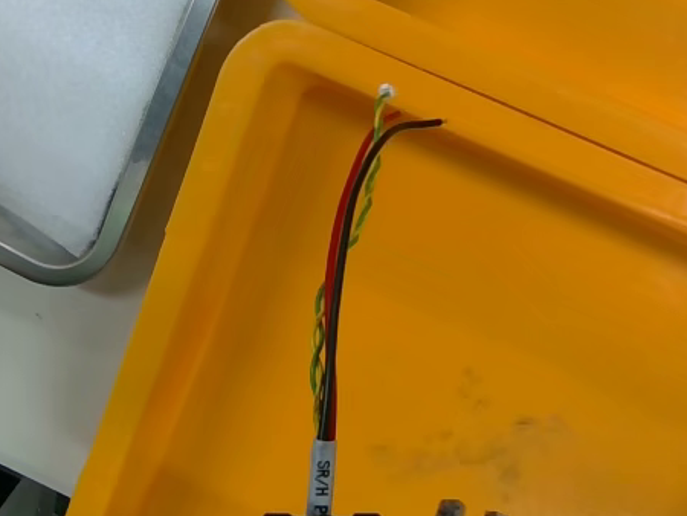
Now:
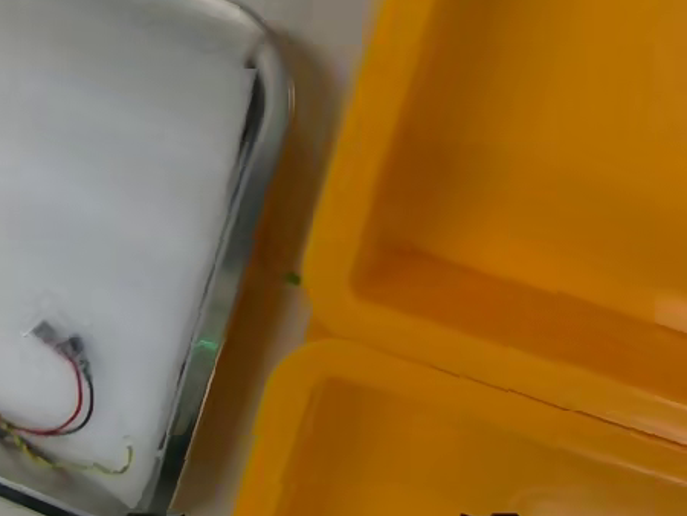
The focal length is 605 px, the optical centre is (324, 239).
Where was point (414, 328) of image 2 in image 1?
[372, 12]
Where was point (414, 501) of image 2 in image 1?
[356, 284]
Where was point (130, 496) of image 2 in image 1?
[76, 245]
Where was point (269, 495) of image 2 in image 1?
[213, 189]
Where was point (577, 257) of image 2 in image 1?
[537, 30]
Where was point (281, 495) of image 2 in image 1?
[225, 193]
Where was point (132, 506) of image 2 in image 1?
[76, 254]
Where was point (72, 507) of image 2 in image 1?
[16, 246]
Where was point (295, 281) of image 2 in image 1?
hidden
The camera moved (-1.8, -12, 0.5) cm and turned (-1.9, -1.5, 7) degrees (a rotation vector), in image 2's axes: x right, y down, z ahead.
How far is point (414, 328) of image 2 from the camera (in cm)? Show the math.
Match in image 1: (372, 12)
Lens distortion: small
With the camera's turn undone = (372, 12) rotated by (1.9, 1.5, -7) degrees = (359, -17)
Disparity in y = -17 − 328 = -345 px
Pixels from centre = -17 − 239 = -256 px
Depth = (focal length × move down − pixels from centre × move ahead) / disparity = (605 × (-12) − (-256) × 0.5) / (-345) = (-7260 − (-128)) / (-345) = -7132 / (-345) = 20.7 cm
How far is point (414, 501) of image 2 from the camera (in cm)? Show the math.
Match in image 1: (356, 284)
Lens distortion: small
With the camera's turn undone = (356, 284) rotated by (1.9, 1.5, -7) degrees = (376, 259)
Disparity in y = 259 − 501 = -242 px
Pixels from centre = 259 − 239 = 20 px
Depth = (focal length × move down − pixels from centre × move ahead) / disparity = (605 × (-12) − 20 × 0.5) / (-242) = (-7260 − 10) / (-242) = -7270 / (-242) = 30.0 cm
